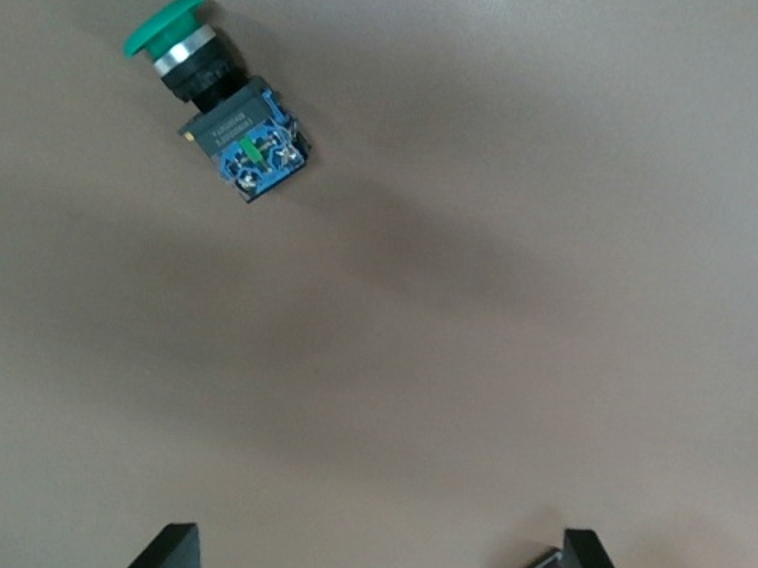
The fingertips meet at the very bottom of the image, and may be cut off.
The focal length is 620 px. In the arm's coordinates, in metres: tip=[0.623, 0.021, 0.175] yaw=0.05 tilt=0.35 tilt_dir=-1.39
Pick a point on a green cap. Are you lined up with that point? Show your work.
Green cap: at (173, 23)
Going straight down, the gripper lands at: (386, 280)
Error right in the image ≈ -0.077 m
Error up in the image ≈ 0.123 m
Image right, in the arm's axes = (cos(yaw), sin(yaw)) = (cos(0.05), sin(0.05)) = (0.999, 0.050)
Image up, in the arm's axes = (-sin(yaw), cos(yaw)) = (-0.050, 0.999)
Move = error right × image right + error up × image up = -0.077 × (0.999, 0.050) + 0.123 × (-0.050, 0.999) = (-0.083, 0.119) m
Goal = tip + move = (0.623, 0.021) + (-0.083, 0.119) = (0.540, 0.140) m
Distance to move = √((-0.083)² + 0.119²) = 0.145 m
Lined up (within 0.02 m)? 0.145 ≥ 0.02, so no
